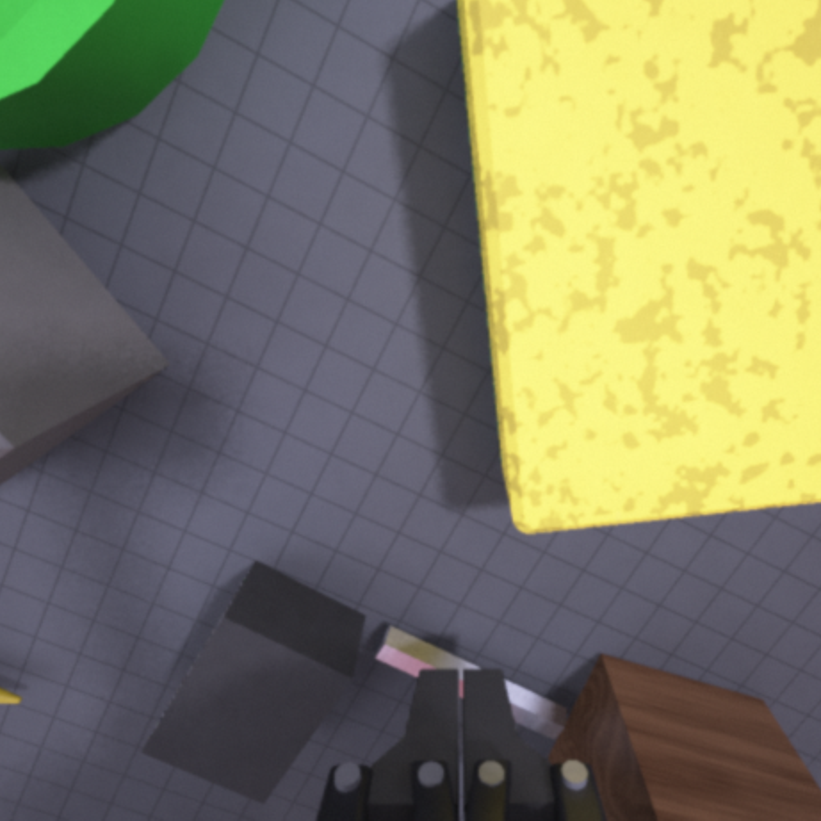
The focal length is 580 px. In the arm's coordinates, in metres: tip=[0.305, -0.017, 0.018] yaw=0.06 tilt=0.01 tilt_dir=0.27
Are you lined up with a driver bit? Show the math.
Driver bit: pixel (435, 656)
Going straight down, the gripper lands at: (459, 621)
Offset right in the image: about -0.006 m
Offset up in the image: about -0.006 m
Image right, in the arm's axes = (cos(yaw), sin(yaw)) = (cos(0.06), sin(0.06)) = (0.998, 0.060)
Image up, in the arm's axes = (-sin(yaw), cos(yaw)) = (-0.060, 0.998)
Move = offset right * image right + offset up * image up = -0.006 * (0.998, 0.060) + (-0.006) * (-0.060, 0.998) = (-0.006, -0.006) m
Target = tip + move = (0.305, -0.017) + (-0.006, -0.006) = (0.299, -0.023) m
Length of the move = sqrt((-0.006)^2 + (-0.006)^2) = 0.008 m
Lined up (within 0.02 m)? 0.008 < 0.02, so yes
